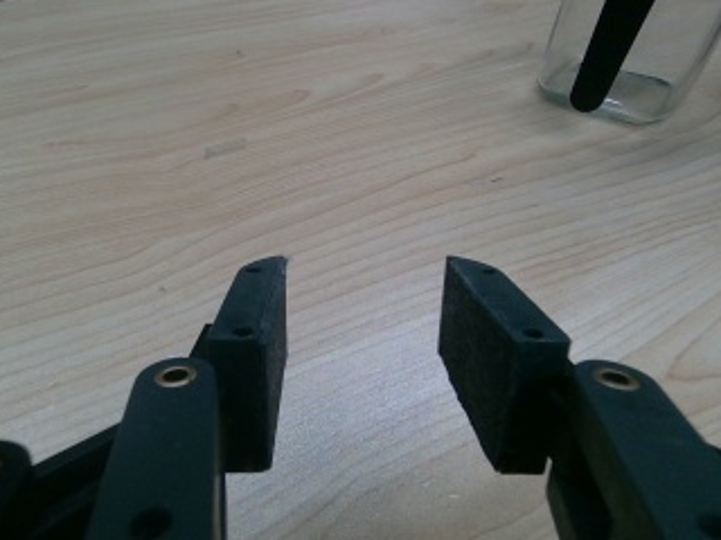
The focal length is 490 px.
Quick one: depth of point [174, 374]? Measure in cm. 6.9 cm
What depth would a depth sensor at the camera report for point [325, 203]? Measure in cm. 21.1 cm
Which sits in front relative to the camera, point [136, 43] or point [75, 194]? point [75, 194]
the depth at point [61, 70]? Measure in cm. 27.9 cm
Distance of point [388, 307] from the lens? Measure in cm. 17.5 cm
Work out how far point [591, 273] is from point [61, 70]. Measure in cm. 30.8 cm
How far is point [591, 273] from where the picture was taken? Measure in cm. 19.3 cm
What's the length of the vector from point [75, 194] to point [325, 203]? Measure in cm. 11.1 cm
